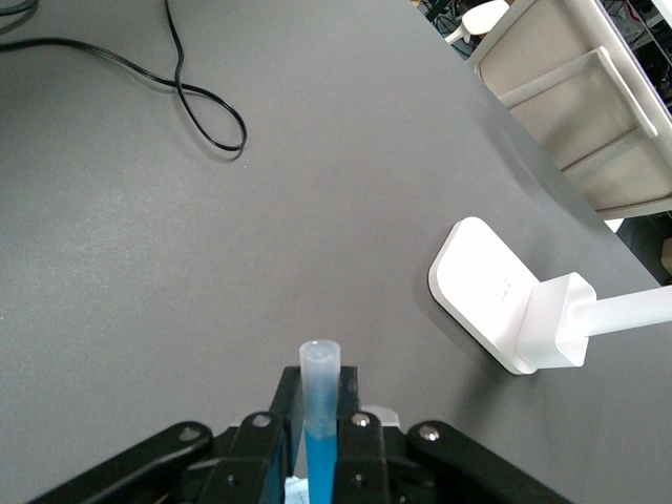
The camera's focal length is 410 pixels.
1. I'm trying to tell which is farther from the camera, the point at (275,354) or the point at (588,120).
point at (588,120)
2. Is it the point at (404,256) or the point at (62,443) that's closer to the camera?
point at (62,443)
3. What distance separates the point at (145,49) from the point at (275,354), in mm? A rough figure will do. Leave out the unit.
280
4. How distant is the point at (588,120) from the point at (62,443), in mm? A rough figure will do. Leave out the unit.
806
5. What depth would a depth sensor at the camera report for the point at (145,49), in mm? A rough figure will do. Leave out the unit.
345
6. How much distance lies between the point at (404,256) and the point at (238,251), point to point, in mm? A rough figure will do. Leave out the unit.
173
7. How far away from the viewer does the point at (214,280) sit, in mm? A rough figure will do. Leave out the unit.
318
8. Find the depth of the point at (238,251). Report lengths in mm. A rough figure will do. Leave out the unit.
334
